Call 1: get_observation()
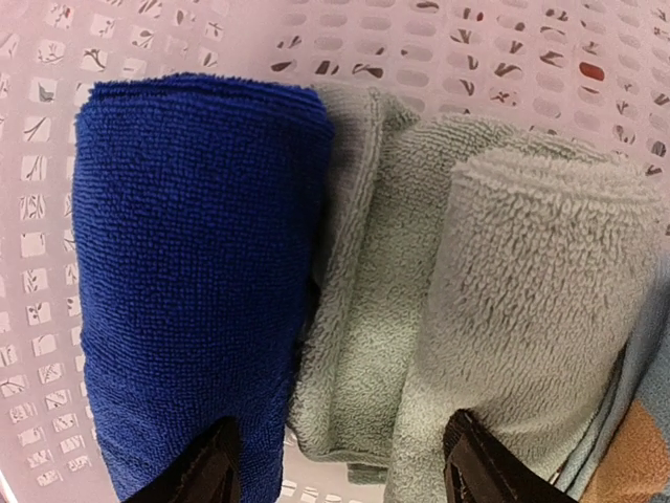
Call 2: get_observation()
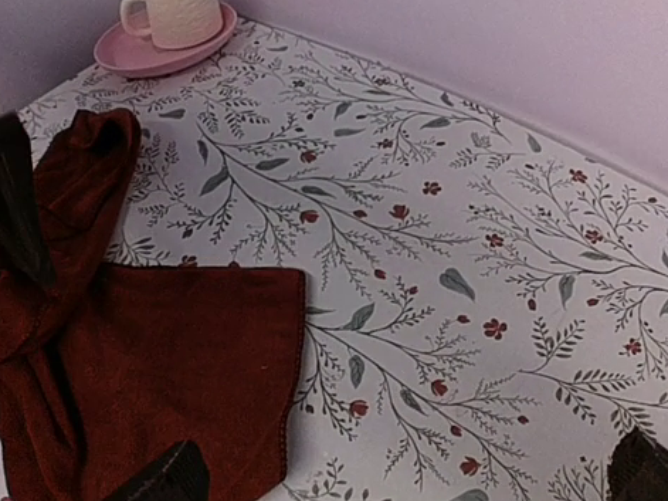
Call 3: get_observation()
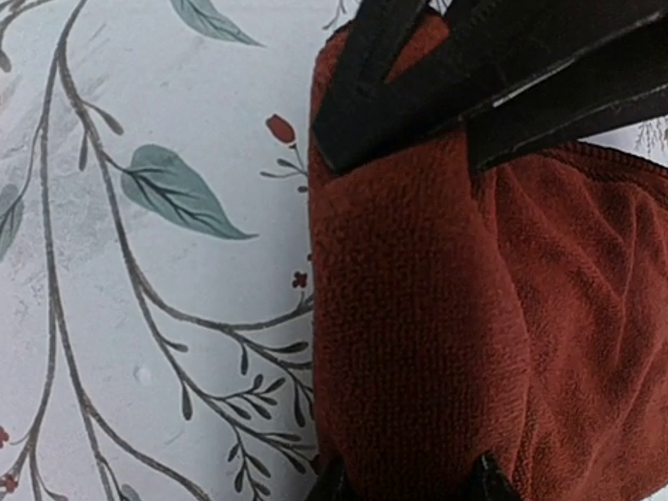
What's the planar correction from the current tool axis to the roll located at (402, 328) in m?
left: 0.002, then up: 0.036
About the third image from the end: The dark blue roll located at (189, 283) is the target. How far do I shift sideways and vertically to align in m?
left: 0.033, then up: 0.049
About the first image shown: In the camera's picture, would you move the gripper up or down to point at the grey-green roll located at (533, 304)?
up
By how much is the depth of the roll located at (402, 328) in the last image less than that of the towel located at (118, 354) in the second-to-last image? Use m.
0.206
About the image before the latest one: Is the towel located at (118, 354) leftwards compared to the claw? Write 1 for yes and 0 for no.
1
